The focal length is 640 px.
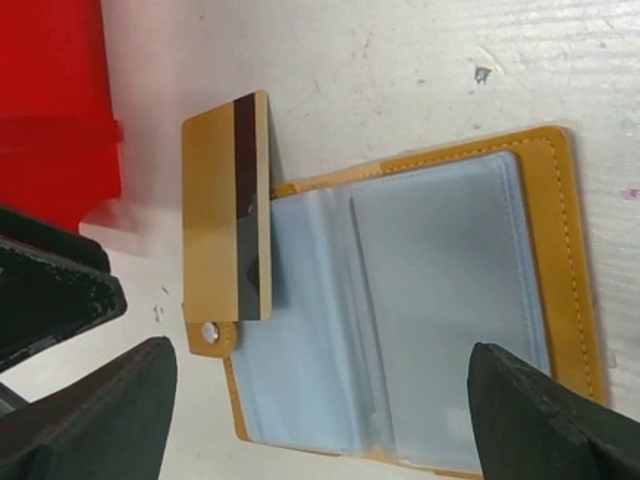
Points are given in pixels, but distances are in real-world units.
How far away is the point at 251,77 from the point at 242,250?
6.5 cm

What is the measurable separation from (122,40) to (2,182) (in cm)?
8.4

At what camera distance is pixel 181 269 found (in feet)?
0.966

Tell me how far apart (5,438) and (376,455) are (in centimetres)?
15.9

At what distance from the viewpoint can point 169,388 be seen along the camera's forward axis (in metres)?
0.143

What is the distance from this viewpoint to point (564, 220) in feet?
0.553

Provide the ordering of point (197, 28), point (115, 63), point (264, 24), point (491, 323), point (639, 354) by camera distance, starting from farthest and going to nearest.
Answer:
point (115, 63) > point (197, 28) > point (264, 24) > point (491, 323) > point (639, 354)

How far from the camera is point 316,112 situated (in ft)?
0.739

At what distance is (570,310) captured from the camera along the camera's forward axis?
6.73 inches

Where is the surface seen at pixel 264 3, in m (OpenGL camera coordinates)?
(-0.020, 0.085, -0.234)

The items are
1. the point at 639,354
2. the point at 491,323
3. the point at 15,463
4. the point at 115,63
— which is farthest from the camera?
the point at 115,63

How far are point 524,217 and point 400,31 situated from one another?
2.74 inches

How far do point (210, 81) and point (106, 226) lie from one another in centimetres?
11.5

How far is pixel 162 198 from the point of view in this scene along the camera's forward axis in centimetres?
29.6

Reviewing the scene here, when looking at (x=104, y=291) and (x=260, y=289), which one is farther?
(x=260, y=289)

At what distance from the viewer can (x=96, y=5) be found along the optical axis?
0.302 metres

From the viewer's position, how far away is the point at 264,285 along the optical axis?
0.235 meters

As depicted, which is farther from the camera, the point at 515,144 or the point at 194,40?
the point at 194,40

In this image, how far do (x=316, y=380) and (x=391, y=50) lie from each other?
4.75 inches

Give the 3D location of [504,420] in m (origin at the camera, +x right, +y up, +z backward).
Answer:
(0.035, -0.034, -0.117)

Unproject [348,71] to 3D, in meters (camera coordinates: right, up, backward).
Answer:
(0.010, 0.055, -0.213)

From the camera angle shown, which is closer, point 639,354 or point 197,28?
point 639,354

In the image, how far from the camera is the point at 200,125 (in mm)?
264
